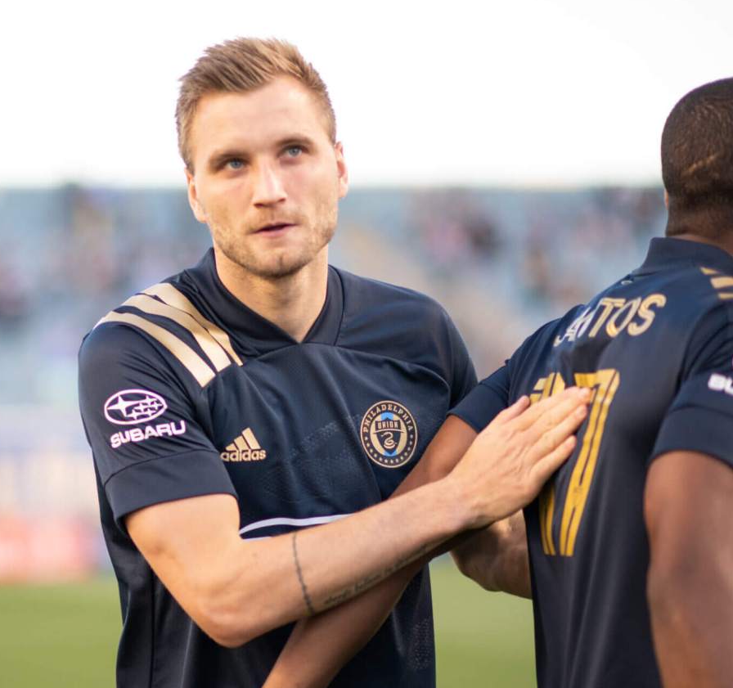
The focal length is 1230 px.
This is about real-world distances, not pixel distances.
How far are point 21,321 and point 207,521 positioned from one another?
17.1m

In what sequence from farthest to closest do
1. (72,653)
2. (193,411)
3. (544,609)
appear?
(72,653) > (193,411) > (544,609)

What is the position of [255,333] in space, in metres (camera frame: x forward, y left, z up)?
(3.13, 0.28, 0.03)

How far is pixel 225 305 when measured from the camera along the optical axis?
3.13 m

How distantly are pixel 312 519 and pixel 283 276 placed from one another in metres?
0.61

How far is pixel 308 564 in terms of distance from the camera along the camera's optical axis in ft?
8.78

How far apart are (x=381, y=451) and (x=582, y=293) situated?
18.2 metres

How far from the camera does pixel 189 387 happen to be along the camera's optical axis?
2.94 m

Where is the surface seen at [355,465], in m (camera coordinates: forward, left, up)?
(3.08, 0.03, -0.30)

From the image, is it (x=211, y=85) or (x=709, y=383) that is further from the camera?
(x=211, y=85)

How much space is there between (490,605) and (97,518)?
4987mm

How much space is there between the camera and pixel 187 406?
2.92 meters

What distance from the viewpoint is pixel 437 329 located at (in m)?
3.41

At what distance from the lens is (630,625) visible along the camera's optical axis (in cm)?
220

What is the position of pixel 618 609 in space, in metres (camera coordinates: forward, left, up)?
(2.21, -0.46, -0.48)

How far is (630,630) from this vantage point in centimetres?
220

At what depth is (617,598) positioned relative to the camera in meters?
2.21

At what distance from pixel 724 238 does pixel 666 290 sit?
0.19m

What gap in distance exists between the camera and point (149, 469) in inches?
109

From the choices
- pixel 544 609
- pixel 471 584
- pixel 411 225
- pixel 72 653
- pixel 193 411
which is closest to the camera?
pixel 544 609

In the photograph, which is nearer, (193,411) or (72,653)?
(193,411)

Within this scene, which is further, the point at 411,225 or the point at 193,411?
the point at 411,225

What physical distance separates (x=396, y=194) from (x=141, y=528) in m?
19.1
